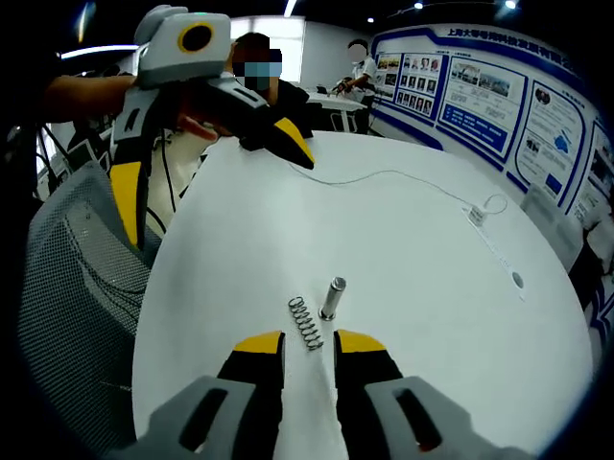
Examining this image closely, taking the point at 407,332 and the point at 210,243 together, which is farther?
the point at 210,243

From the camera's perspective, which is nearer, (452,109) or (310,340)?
(310,340)

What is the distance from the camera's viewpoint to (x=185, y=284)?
19.2cm

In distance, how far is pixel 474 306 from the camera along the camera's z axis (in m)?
0.20

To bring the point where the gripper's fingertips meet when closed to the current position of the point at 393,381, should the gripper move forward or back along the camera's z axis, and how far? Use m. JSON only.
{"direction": "back", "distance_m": 0.076}

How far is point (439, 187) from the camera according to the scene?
17.32 inches

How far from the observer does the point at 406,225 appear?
0.993ft

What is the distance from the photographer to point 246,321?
0.569 feet

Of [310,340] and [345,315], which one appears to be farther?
[345,315]

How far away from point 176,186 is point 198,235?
209.2 cm

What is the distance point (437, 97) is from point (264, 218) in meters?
3.06

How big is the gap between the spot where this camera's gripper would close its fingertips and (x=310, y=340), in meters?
0.05

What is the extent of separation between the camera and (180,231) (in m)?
0.25

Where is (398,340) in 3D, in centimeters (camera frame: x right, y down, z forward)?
(8.7, 10.3, 16.9)

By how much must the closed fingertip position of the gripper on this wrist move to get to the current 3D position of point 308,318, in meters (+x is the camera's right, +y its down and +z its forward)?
(-0.006, 0.012, 0.048)

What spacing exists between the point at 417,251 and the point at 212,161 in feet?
1.54

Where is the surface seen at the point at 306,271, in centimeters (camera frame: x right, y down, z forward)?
(-0.4, 3.9, 22.4)

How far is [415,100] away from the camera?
2.32 m

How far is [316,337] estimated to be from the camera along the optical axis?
0.16 m

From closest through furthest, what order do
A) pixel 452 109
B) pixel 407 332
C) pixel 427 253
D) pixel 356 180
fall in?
pixel 407 332 < pixel 427 253 < pixel 356 180 < pixel 452 109

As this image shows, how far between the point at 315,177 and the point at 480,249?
35.4 centimetres

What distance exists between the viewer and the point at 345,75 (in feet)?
10.92

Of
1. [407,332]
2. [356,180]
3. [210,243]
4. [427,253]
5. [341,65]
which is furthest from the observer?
[341,65]

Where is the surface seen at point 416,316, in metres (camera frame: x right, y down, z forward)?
(0.117, 0.088, 0.188)

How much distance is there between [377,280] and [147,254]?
0.31m

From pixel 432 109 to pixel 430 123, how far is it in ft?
0.71

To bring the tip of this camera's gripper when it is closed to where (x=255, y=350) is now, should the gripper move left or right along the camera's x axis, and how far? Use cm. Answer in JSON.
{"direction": "left", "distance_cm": 3.1}
